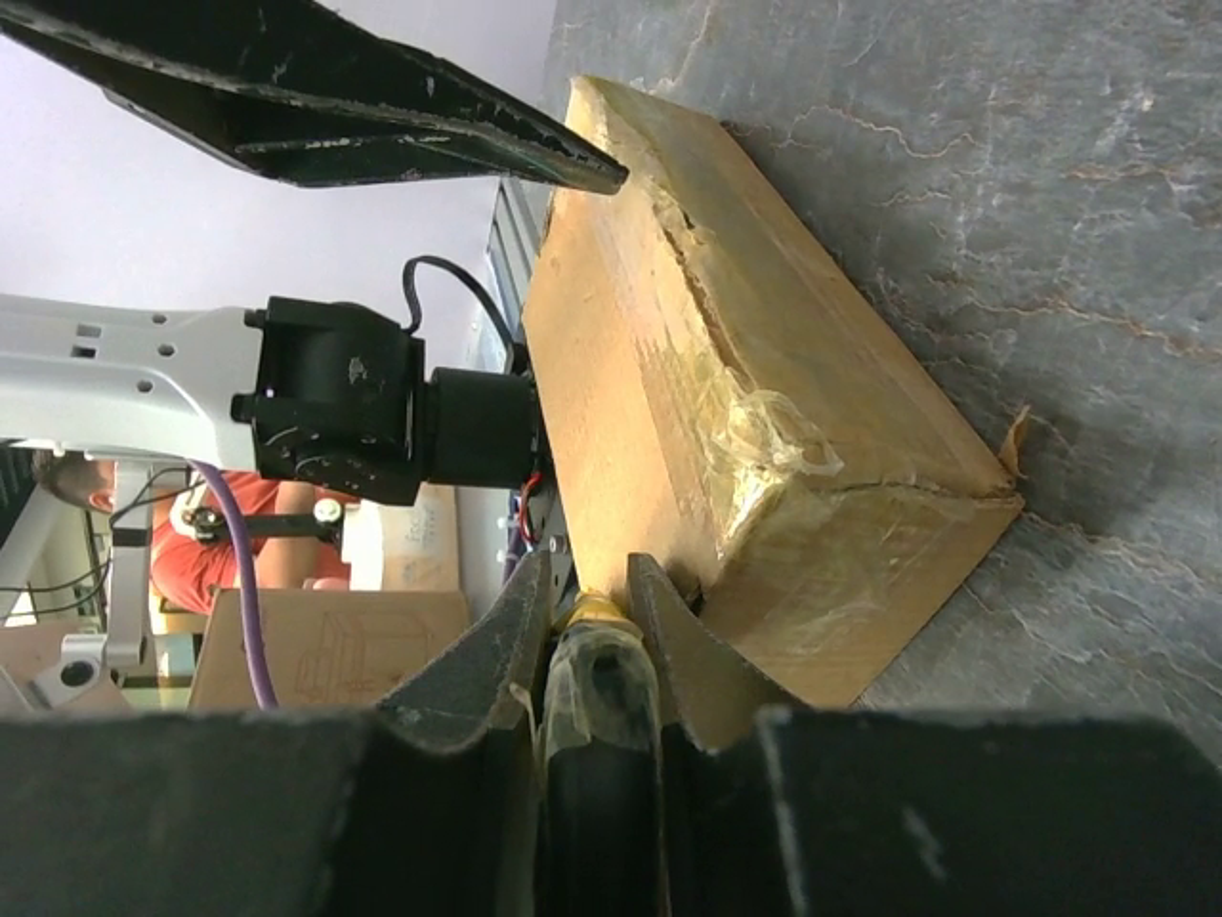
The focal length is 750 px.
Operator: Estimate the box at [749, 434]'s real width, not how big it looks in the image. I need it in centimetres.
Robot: Approximately 9.6 centimetres
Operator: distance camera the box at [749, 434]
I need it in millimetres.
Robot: Approximately 119 millimetres
